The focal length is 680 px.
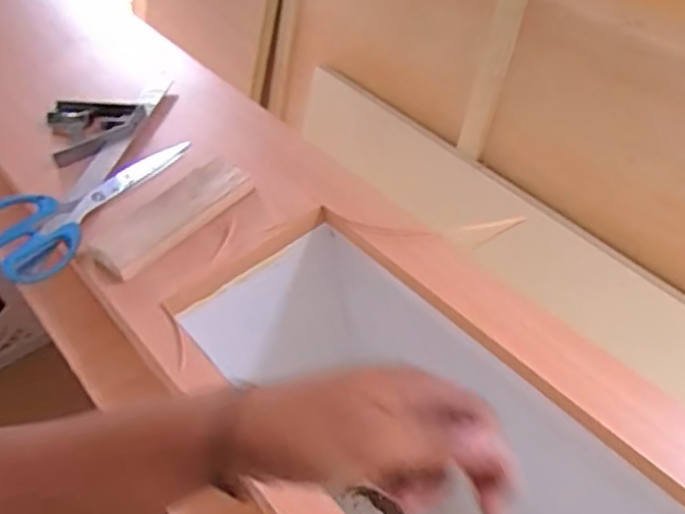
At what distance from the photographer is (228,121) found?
75.0 centimetres

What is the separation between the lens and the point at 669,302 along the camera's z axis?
118.0 centimetres

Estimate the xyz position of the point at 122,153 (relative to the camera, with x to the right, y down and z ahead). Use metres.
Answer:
(-0.225, -0.109, 0.718)

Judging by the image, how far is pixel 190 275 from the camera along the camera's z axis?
58.8cm

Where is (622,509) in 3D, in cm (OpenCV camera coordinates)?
(32.7, 29.3, 77.7)

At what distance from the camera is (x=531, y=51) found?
1359mm

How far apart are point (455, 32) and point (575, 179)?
471mm

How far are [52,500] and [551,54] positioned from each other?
1247 mm

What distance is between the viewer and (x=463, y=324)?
545 mm

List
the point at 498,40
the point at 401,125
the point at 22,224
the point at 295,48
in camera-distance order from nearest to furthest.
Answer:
the point at 22,224
the point at 498,40
the point at 401,125
the point at 295,48

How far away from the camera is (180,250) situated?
0.607 m

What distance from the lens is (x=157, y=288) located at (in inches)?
22.81

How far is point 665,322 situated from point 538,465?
1.677 feet

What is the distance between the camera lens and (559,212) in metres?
1.355

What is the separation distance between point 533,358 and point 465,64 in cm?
114.7

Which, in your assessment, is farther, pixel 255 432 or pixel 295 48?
pixel 295 48

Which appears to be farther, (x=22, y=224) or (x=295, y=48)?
(x=295, y=48)

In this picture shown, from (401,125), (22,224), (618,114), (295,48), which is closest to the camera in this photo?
(22,224)

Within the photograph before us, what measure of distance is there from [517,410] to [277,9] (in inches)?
66.33

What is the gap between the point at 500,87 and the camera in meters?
1.435

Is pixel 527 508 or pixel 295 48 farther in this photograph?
pixel 295 48

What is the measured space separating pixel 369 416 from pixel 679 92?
1.036m

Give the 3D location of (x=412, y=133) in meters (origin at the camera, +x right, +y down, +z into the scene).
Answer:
(0.171, -0.295, 1.595)
